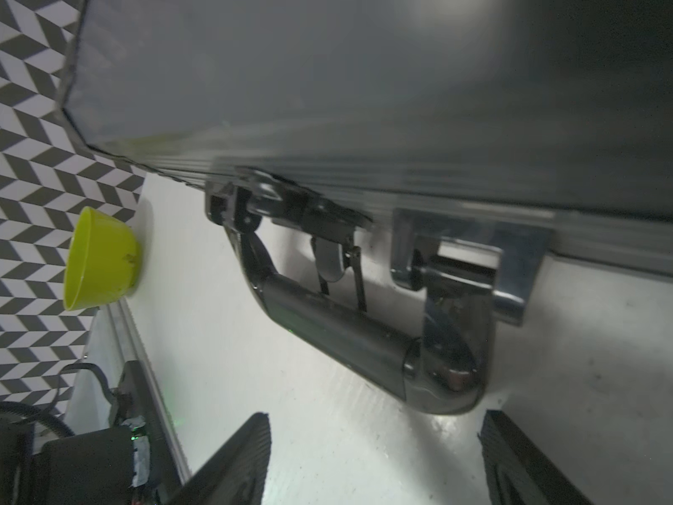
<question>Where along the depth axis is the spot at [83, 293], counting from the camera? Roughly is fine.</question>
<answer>About 13 inches</answer>
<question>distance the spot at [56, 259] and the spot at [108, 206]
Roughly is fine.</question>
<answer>About 4 inches</answer>
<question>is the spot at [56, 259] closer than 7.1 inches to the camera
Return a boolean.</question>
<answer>False</answer>
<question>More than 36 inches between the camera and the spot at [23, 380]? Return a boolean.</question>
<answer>False</answer>
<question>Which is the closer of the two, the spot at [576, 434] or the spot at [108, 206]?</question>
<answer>The spot at [576, 434]</answer>
